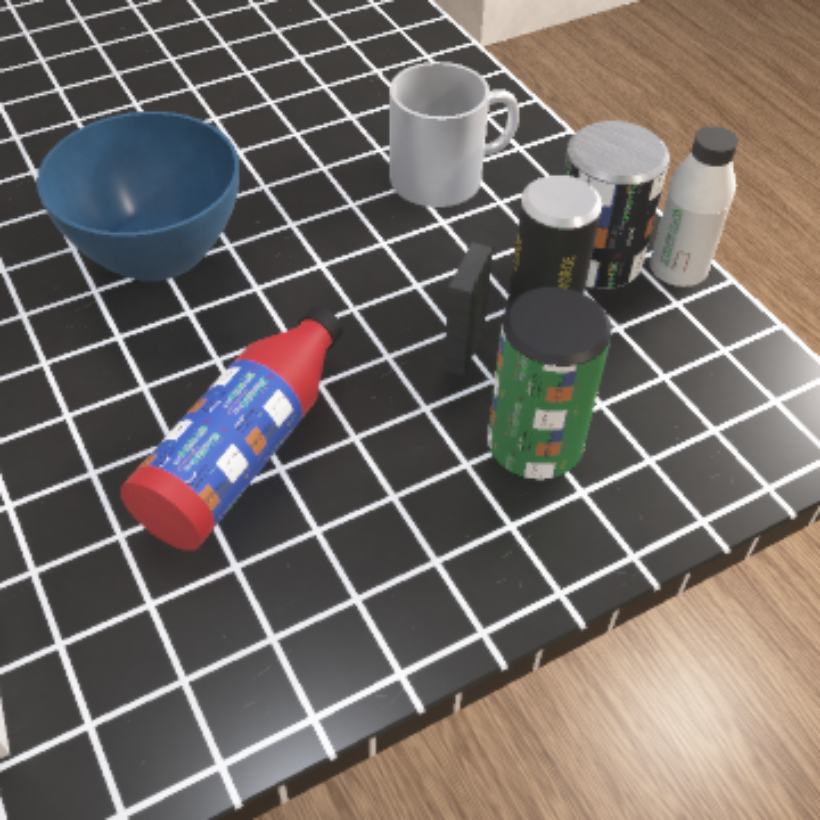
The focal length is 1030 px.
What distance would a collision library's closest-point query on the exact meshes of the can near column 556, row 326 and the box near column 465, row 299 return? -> about 4 cm
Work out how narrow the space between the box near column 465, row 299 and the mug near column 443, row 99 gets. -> about 14 cm
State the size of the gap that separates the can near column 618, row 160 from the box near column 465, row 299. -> about 9 cm
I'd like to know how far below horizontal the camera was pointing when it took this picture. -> about 50°
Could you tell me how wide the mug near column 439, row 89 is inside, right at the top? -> about 7 cm
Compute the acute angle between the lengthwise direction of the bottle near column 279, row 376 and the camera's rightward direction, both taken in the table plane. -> about 61°
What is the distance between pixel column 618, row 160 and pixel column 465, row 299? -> about 16 cm
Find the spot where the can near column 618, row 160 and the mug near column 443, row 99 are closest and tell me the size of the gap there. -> about 9 cm
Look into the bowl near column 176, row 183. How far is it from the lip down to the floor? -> about 8 cm
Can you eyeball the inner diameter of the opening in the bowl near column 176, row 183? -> about 14 cm
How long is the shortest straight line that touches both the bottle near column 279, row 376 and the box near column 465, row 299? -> about 7 cm
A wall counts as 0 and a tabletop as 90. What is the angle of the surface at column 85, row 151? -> about 13°
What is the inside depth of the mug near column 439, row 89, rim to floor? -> about 8 cm
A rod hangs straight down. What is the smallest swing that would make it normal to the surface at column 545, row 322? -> about 0°
